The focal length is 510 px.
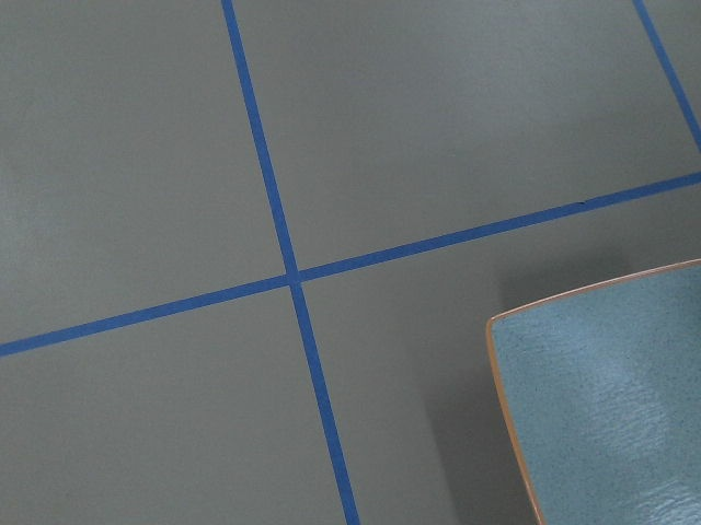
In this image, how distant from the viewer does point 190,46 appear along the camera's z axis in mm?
484

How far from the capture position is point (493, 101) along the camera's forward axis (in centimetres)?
48.3

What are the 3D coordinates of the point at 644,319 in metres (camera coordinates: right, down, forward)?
(0.226, 0.043, 0.390)

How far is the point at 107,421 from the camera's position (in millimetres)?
406

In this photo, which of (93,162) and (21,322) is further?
(93,162)

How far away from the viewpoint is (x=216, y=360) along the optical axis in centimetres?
42.0

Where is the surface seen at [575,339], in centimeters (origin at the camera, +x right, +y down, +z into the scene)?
(17.1, 5.7, 38.6)

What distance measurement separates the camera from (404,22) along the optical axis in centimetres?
49.9

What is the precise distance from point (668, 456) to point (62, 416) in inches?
18.47

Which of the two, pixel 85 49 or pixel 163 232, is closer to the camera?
pixel 163 232

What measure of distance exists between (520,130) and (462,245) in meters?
0.128

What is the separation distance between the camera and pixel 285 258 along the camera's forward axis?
441 mm

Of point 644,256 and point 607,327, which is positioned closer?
point 607,327

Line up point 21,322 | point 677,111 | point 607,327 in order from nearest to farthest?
point 607,327, point 21,322, point 677,111

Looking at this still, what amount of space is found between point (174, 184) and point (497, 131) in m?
0.300

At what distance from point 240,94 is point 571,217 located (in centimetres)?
32.4

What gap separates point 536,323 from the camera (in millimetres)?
380

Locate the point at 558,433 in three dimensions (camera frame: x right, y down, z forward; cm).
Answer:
(15.1, 12.4, 37.1)

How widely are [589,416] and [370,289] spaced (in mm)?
195

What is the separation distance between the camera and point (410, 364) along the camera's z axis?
426mm

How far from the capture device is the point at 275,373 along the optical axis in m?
0.419

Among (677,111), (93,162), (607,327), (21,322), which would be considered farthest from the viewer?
(677,111)

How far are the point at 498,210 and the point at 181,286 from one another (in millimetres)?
287
